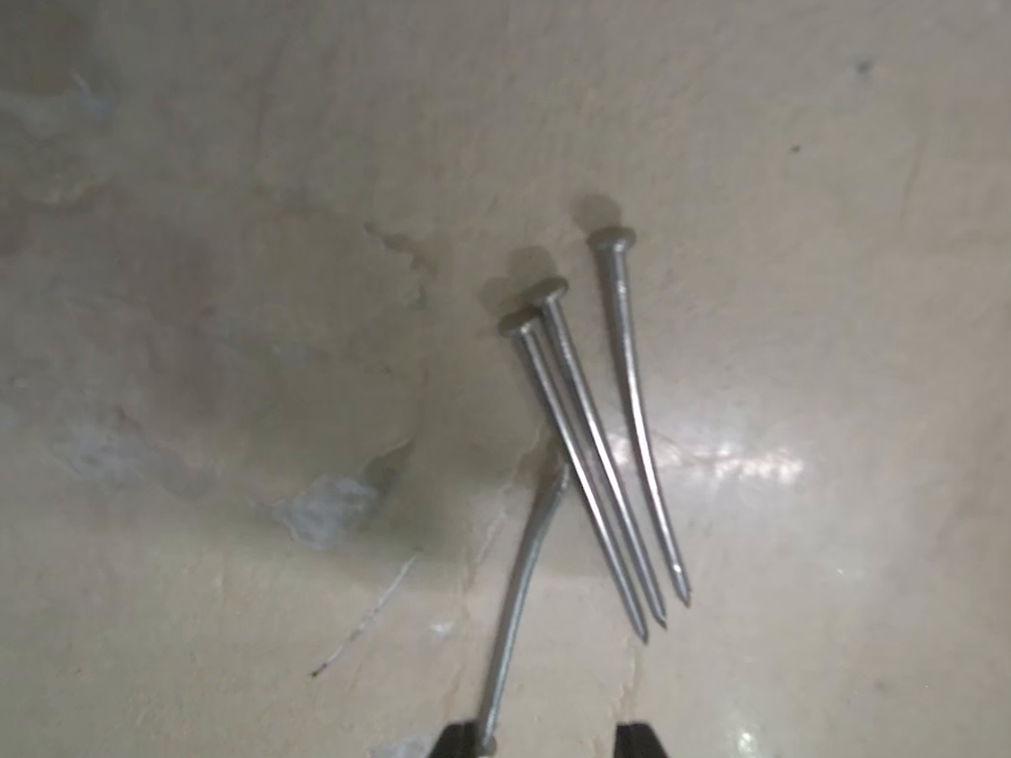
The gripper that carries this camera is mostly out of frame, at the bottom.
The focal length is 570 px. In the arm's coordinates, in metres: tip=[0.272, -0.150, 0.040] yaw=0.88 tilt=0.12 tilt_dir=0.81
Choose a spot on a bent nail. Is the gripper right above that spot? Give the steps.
Bent nail: pixel (518, 579)
Spot straight below the gripper: (545, 626)
Gap right in the image ≈ -0.005 m
Gap up in the image ≈ 0.013 m
Image right, in the arm's axes = (cos(yaw), sin(yaw)) = (cos(0.88), sin(0.88)) = (0.637, 0.771)
Image up, in the arm's axes = (-sin(yaw), cos(yaw)) = (-0.771, 0.637)
Move = gap right · image right + gap up · image up = -0.005 · (0.637, 0.771) + 0.013 · (-0.771, 0.637) = (-0.013, 0.004) m
New position = tip + move = (0.272, -0.150) + (-0.013, 0.004) = (0.259, -0.146) m
Distance to move = √((-0.013)² + 0.004²) = 0.014 m
Lined up (within 0.02 m)? 0.014 < 0.02, so yes
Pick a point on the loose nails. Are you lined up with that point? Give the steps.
Loose nails: pixel (582, 478)
Spot straight below the gripper: (545, 626)
Gap right in the image ≈ 0.008 m
Gap up in the image ≈ 0.035 m
Image right, in the arm's axes = (cos(yaw), sin(yaw)) = (cos(0.88), sin(0.88)) = (0.637, 0.771)
Image up, in the arm's axes = (-sin(yaw), cos(yaw)) = (-0.771, 0.637)
Move = gap right · image right + gap up · image up = 0.008 · (0.637, 0.771) + 0.035 · (-0.771, 0.637) = (-0.022, 0.028) m
New position = tip + move = (0.272, -0.150) + (-0.022, 0.028) = (0.250, -0.122) m
Distance to move = √((-0.022)² + 0.028²) = 0.036 m
Lined up (within 0.02 m)? 0.036 ≥ 0.02, so no
